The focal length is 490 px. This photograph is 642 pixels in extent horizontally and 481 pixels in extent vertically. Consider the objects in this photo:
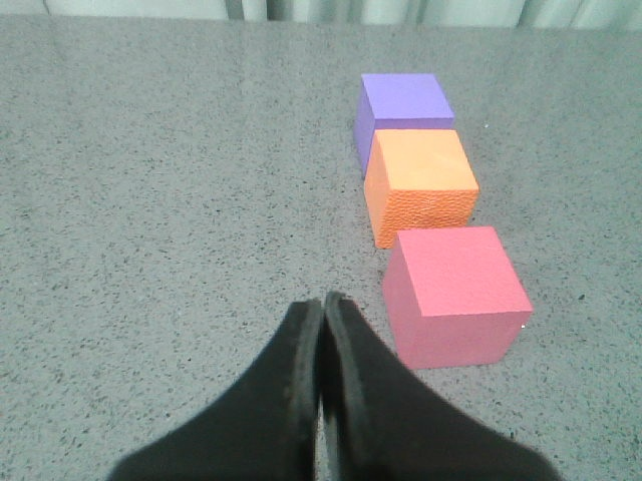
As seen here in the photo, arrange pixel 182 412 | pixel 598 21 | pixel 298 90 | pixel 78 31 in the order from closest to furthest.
pixel 182 412, pixel 298 90, pixel 78 31, pixel 598 21

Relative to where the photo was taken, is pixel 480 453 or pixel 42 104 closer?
pixel 480 453

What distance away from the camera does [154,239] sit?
0.345 m

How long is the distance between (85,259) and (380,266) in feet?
0.653

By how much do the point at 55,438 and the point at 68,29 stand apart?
1.487ft

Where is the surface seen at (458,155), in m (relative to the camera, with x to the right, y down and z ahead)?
(0.094, -0.043, 0.337)

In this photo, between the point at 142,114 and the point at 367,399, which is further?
the point at 142,114

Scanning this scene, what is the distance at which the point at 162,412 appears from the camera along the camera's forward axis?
26.4cm

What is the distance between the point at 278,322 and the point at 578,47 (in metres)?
0.508

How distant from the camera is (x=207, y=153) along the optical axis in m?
0.413

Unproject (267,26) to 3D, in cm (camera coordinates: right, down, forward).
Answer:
(-6.4, -22.4, 57.6)

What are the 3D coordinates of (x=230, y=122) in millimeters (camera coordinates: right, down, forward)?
(-83, -86, 445)

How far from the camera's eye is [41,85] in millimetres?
466

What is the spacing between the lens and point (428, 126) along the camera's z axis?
374 millimetres

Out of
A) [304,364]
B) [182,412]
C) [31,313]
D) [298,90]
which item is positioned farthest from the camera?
[298,90]

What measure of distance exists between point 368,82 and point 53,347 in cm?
28.7

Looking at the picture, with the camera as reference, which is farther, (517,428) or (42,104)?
(42,104)

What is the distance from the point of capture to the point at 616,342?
1.023ft

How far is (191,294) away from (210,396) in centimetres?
7.0

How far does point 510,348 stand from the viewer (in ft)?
0.998

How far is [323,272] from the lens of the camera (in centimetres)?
33.6

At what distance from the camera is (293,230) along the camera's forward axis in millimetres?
360

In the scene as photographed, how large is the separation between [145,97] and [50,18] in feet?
0.664
